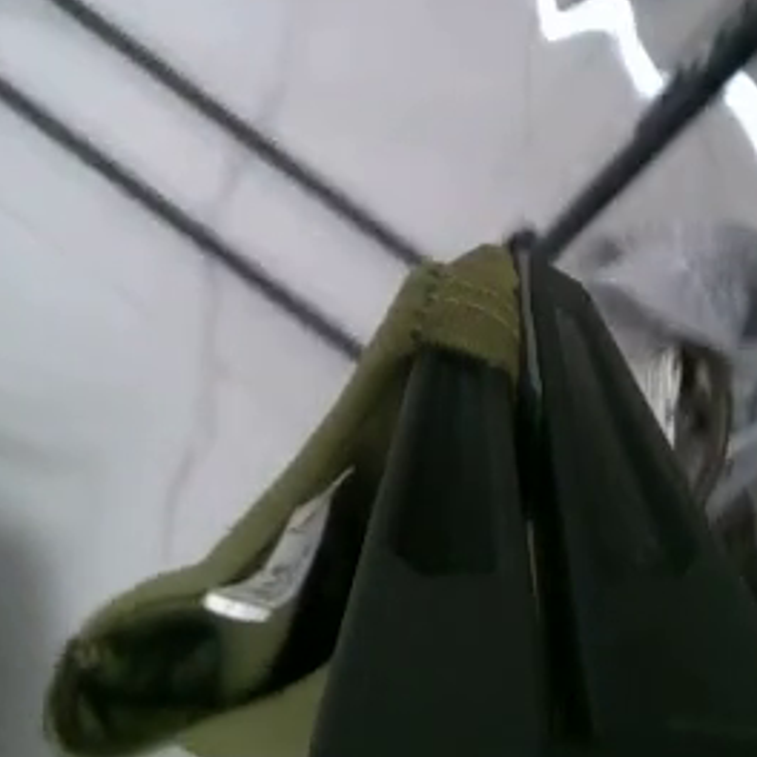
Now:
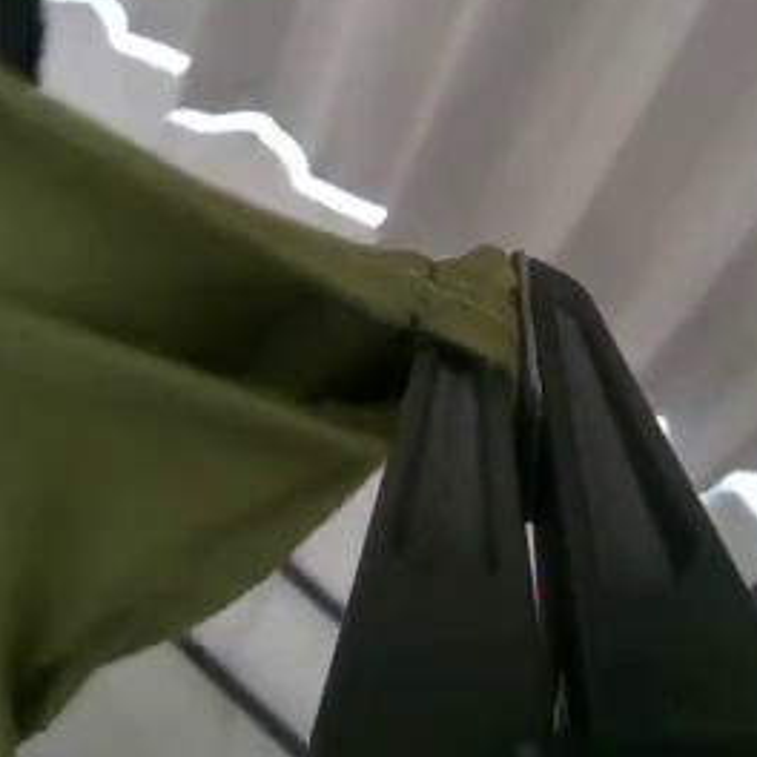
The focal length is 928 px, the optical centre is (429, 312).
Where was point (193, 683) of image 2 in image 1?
[178, 247]
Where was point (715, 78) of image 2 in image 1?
out of view
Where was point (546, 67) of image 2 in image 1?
out of view
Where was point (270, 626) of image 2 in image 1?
[247, 197]
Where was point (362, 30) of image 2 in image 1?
out of view
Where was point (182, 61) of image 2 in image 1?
out of view
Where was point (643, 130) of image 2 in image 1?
out of view
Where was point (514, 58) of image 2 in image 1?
out of view
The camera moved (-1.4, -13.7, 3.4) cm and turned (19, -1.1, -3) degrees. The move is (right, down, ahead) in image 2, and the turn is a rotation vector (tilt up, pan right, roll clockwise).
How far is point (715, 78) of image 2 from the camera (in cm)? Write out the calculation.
Same point in image 1: out of view, so can't triangulate
Depth by eye ≈ 109.0 cm
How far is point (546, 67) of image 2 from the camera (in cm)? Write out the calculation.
Same point in image 1: out of view, so can't triangulate
Depth by eye ≈ 121.4 cm
